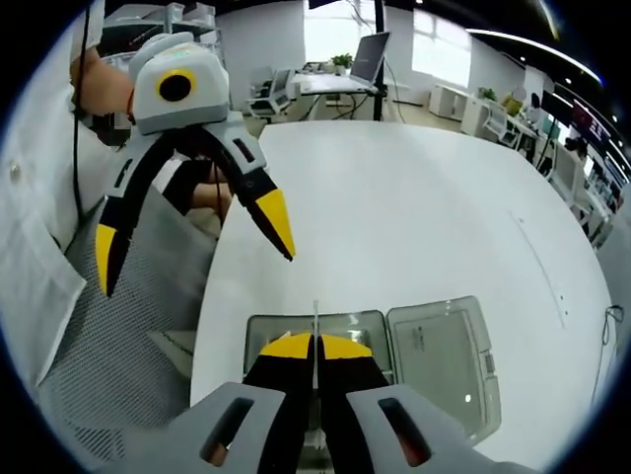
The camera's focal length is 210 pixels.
How far does the camera sit from point (297, 105)? Roughly is fine.
~2.71 m.
Compute the depth difference, point (412, 96) minus point (345, 146). Roughly is fine.
~3.01 m.
Point (237, 84) vs point (482, 152): is the first one farther from the camera?
Yes.
So how far is point (237, 84) from point (412, 96)? Roughly is fine.
~3.66 m.
Which is the far one, point (282, 265) or point (328, 167)?
Point (328, 167).
What is the true 3D distance from point (345, 146) to point (297, 105)? Roughly is fine.
~2.94 m.
How long would a straight line from point (328, 167) to point (482, 152) be? Roughly is fine.
~0.59 m.
